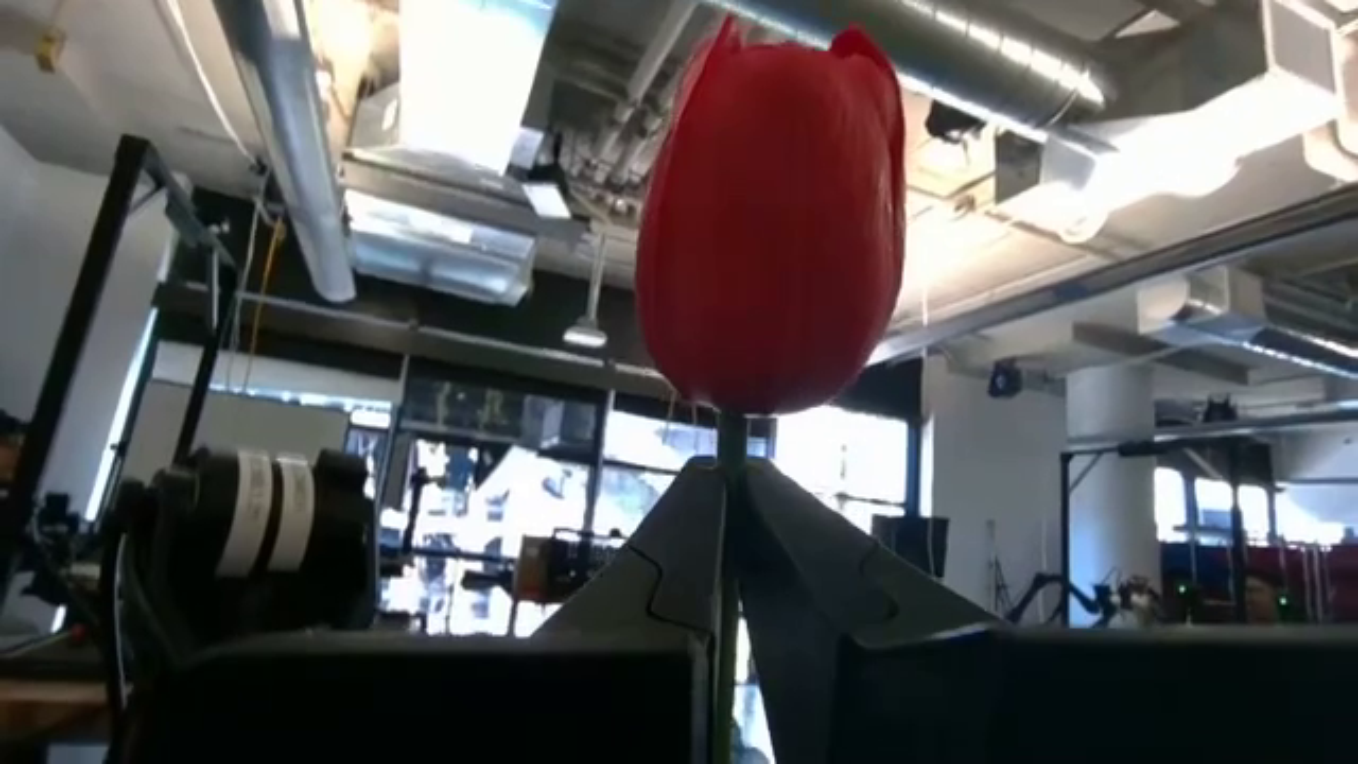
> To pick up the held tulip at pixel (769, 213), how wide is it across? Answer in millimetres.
37 mm
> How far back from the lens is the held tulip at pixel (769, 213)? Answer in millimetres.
91 mm
